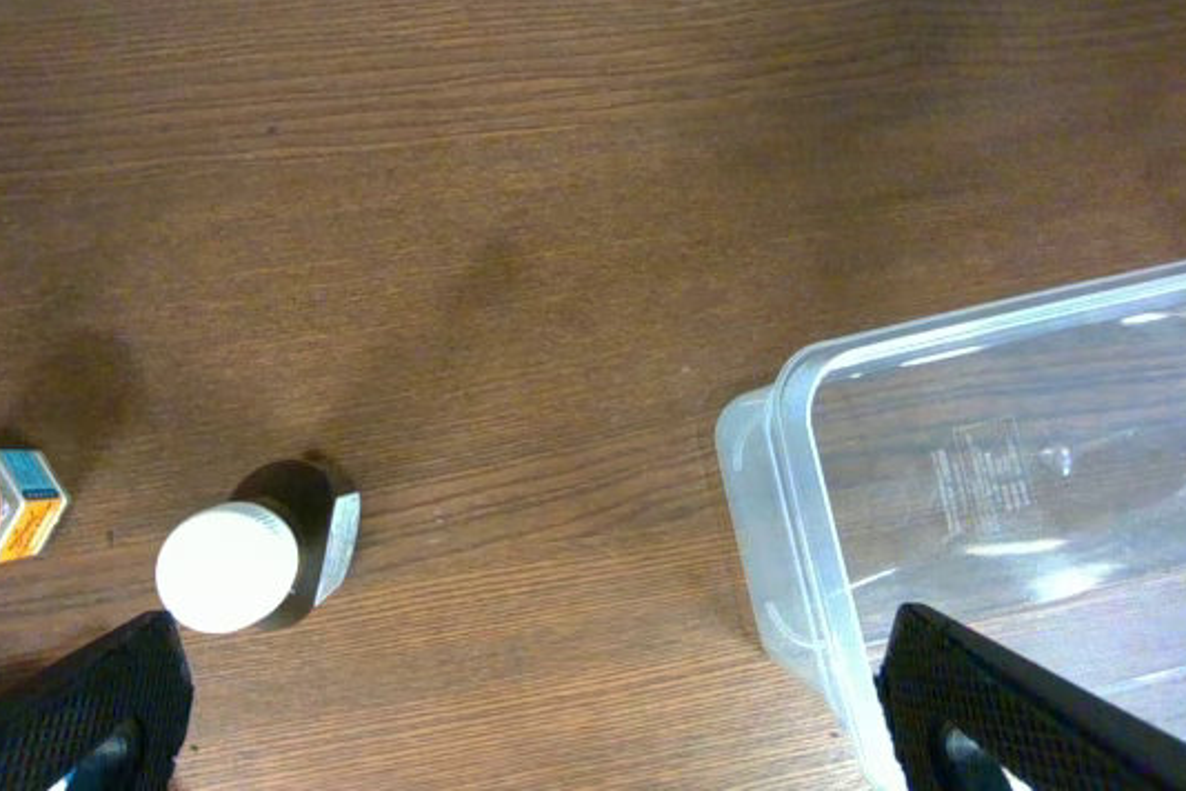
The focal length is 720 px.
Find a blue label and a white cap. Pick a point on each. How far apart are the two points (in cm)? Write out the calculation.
Blue label: pixel (18, 458), depth ~ 25.7 cm
White cap: pixel (225, 567), depth ~ 17.2 cm
Offset in the image plane ~ 11.4 cm
Depth offset = 25.7 - 17.2 = 8.5 cm
Straight-line distance = sqrt(offset in the image plane**2 + depth offset**2) = sqrt(11.4**2 + 8.5**2) = 14.2 cm
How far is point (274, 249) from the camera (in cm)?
29.3
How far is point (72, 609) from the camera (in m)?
0.272
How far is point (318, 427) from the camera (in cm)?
28.7
